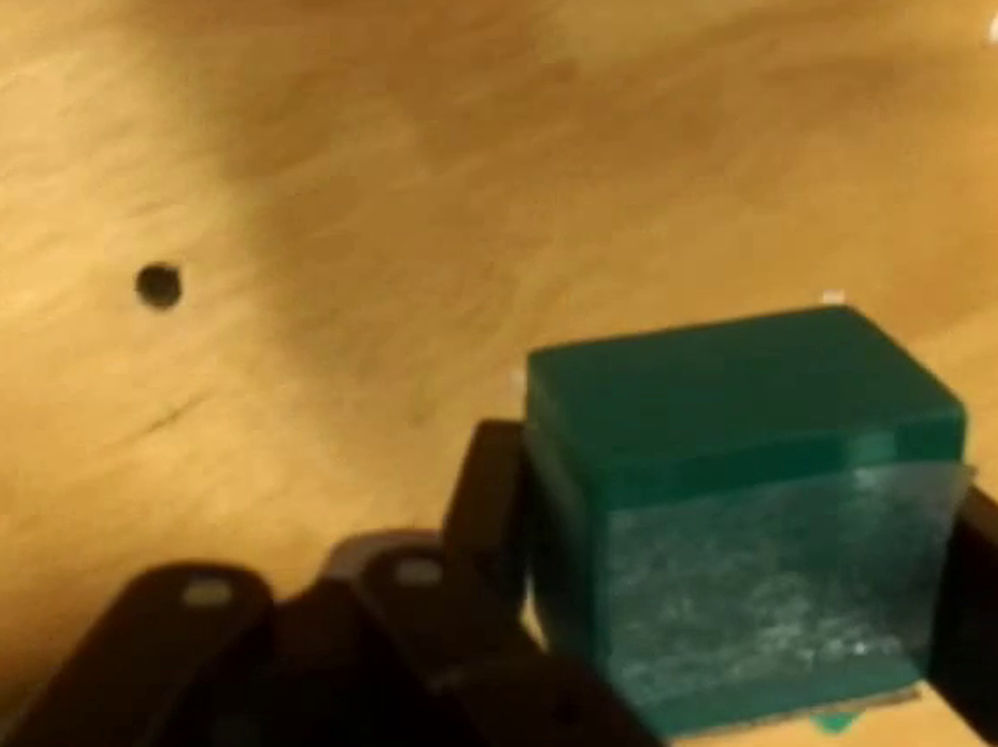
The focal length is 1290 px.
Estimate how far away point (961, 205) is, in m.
0.261
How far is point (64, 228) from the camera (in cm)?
24.5
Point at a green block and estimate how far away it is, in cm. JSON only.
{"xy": [752, 529], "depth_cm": 13.6}
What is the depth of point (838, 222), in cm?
26.0
